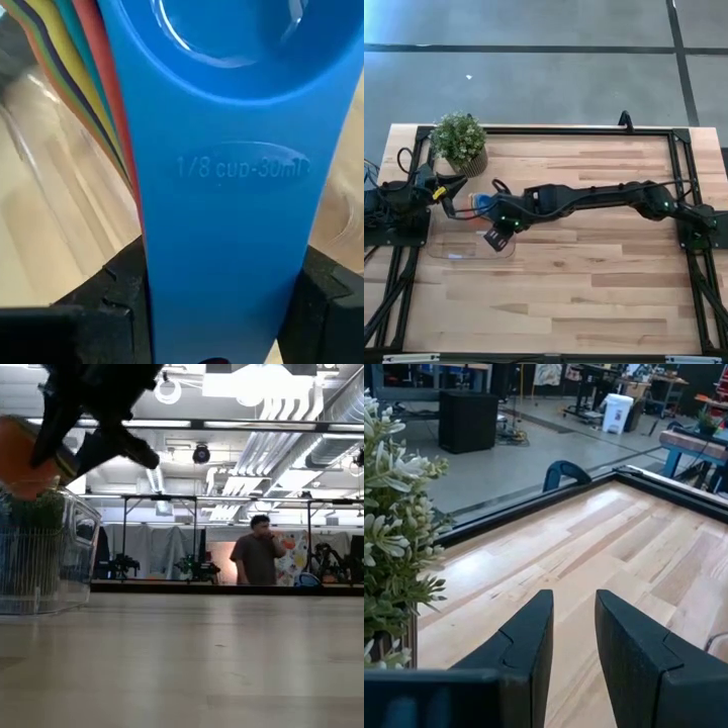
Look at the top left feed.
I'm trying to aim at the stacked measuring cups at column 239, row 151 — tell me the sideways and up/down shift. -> Right: 0.0 inches; up: 1.6 inches
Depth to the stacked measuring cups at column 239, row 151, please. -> 2.4 inches
